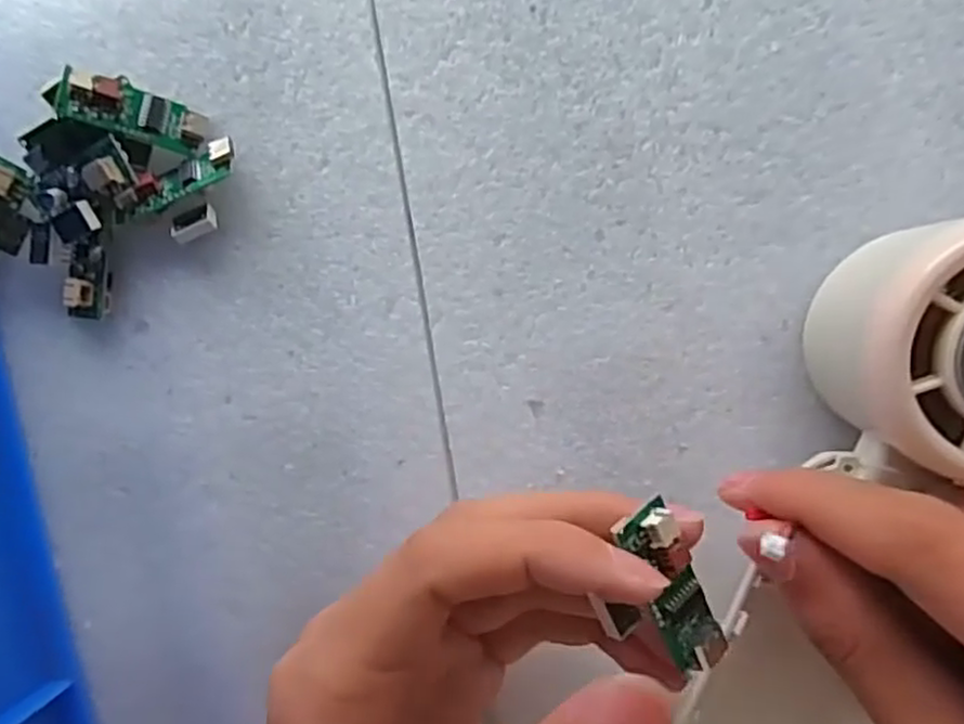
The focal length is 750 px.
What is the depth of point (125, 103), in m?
0.206
